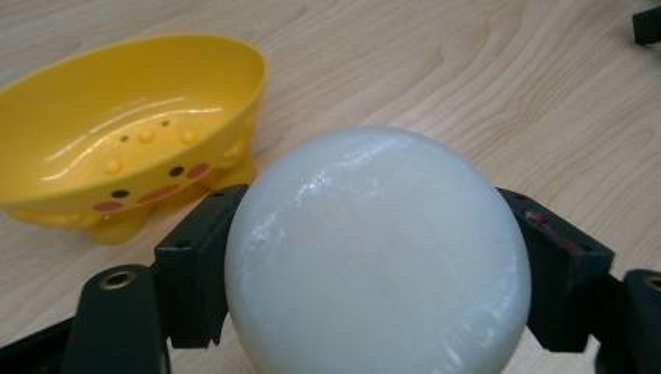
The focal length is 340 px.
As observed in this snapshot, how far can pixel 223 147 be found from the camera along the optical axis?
139 mm

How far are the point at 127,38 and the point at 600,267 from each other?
0.290m

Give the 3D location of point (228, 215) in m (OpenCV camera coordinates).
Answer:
(-0.024, 0.007, 0.081)

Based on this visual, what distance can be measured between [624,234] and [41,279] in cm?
28.6

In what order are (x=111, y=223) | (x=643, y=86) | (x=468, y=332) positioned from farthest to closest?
(x=643, y=86) → (x=111, y=223) → (x=468, y=332)

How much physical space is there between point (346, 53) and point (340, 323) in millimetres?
210

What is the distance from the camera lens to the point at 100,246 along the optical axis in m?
0.163

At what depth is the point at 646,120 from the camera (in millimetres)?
211

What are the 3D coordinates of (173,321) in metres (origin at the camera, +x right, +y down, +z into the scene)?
(-0.032, 0.028, 0.069)

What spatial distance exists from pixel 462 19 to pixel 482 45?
0.106ft

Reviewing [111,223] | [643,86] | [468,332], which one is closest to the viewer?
[468,332]

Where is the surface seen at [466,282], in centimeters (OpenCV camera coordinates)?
(2.6, 1.8, 6.4)

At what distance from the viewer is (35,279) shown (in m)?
0.154

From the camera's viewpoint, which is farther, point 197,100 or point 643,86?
point 643,86

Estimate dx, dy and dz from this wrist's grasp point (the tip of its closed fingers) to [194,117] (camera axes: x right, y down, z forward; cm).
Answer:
(-7.8, -4.1, 5.6)

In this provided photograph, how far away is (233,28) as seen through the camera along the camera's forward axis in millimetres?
247

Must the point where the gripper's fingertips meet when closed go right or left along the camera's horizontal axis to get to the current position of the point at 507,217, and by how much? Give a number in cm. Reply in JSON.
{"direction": "right", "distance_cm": 2.8}

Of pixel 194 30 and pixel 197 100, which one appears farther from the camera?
pixel 194 30

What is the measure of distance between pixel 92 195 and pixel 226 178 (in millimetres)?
63

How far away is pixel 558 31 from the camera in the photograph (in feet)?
0.830

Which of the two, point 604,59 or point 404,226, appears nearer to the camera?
point 404,226

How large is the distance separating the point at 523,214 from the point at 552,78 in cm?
19.8

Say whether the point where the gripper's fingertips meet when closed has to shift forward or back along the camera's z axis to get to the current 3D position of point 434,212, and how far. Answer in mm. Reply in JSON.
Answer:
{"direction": "back", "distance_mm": 43}

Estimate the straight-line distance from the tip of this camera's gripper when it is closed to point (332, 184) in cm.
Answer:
4.1

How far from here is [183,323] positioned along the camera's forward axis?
6.9cm

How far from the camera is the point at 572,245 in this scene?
0.221 ft

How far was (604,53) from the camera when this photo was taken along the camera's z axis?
0.242 m
